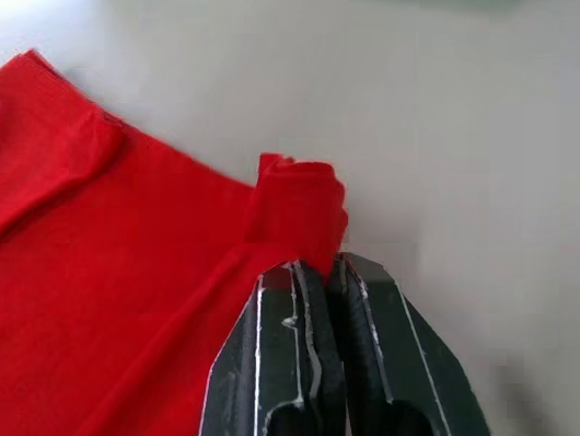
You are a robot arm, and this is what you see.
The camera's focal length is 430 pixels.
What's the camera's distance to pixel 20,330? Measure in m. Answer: About 0.118 m.
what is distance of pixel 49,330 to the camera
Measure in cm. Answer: I'd estimate 11.6 cm.
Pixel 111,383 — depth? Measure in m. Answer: 0.101 m or so.
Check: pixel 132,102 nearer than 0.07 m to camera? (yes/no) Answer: no
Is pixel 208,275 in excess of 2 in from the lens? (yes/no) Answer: yes
